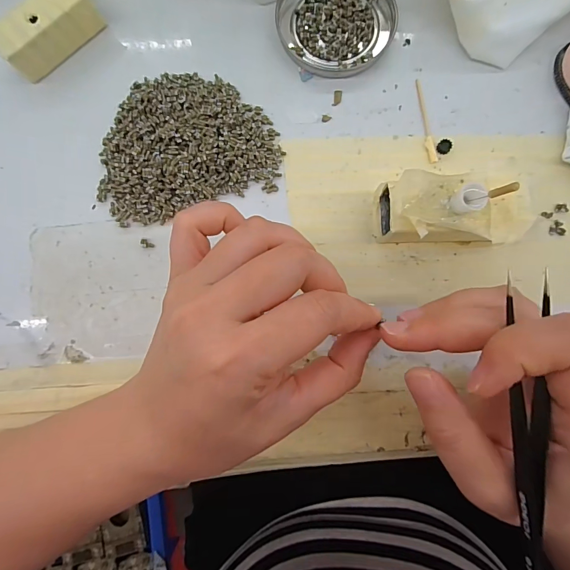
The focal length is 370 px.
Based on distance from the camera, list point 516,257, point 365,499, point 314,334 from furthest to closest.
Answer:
point 365,499 > point 516,257 > point 314,334

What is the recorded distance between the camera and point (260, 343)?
128 mm

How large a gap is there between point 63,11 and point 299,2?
15.0 cm

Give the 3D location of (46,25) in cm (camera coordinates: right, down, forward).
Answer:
(-14.6, -15.9, 22.0)

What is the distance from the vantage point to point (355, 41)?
23.6 cm

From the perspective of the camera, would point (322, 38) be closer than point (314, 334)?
No

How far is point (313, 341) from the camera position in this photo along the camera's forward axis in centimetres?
13.6

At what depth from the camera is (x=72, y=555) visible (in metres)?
0.488

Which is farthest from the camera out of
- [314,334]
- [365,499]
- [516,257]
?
[365,499]

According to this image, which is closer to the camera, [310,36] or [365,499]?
[310,36]

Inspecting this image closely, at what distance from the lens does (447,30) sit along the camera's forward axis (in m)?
0.237

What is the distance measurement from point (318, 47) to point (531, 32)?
14.1 centimetres

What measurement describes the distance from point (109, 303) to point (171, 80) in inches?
5.92

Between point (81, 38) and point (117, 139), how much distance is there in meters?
0.076

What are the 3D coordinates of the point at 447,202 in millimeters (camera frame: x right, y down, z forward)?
(89, -45, 195)

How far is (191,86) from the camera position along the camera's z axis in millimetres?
238

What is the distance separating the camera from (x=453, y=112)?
0.234 metres

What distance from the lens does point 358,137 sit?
0.235 meters

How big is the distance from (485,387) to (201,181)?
18.7 cm

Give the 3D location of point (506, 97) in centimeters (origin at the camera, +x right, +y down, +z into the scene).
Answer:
(15.0, -12.7, 23.4)

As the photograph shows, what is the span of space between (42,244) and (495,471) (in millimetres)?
269

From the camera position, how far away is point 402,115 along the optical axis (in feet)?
0.771

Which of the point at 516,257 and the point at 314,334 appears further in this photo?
the point at 516,257
